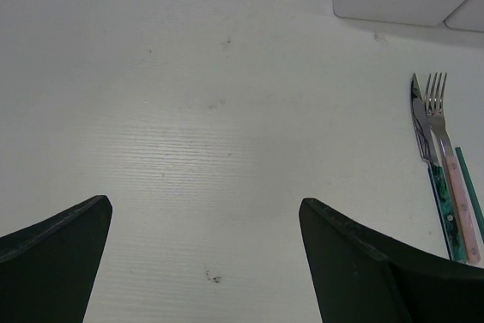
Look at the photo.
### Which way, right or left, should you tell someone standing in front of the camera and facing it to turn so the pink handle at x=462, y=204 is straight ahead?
left

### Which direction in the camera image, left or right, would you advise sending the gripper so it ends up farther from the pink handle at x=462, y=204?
left

